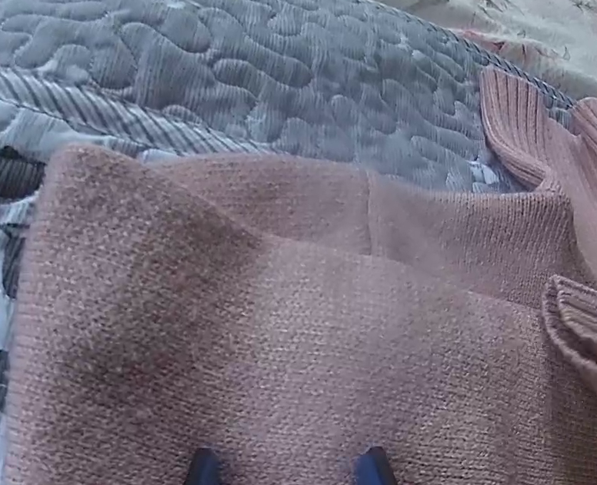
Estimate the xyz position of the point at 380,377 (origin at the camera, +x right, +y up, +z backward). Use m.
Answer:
(0.024, -0.038, -0.131)

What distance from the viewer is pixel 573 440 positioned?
139 millimetres

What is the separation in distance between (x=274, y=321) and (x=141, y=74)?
0.379 feet

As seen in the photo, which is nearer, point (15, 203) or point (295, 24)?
point (15, 203)

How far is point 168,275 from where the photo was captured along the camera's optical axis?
123 mm

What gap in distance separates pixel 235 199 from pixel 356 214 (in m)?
0.044

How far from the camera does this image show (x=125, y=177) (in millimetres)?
127

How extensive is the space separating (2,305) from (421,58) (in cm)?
24.7

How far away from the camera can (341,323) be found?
0.452 ft

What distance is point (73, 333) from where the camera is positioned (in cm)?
10.0

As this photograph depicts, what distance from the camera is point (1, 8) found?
17.3 centimetres

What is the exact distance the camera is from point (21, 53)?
0.156m

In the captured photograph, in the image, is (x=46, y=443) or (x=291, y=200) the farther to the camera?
(x=291, y=200)

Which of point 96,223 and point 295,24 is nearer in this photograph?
point 96,223

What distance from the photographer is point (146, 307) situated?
0.115m

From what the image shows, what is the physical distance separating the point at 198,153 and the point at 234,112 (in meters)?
0.028

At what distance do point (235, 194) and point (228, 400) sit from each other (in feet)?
0.241

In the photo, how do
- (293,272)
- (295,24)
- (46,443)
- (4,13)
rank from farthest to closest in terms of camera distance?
(295,24) → (4,13) → (293,272) → (46,443)

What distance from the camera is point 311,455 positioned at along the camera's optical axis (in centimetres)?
11.3

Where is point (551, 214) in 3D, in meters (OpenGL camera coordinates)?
(0.110, 0.017, -0.186)

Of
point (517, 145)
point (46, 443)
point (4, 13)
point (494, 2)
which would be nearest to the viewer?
point (46, 443)

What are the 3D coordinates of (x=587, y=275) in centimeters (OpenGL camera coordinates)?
(14.3, -1.0, -20.4)

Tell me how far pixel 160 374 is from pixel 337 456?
0.051 m
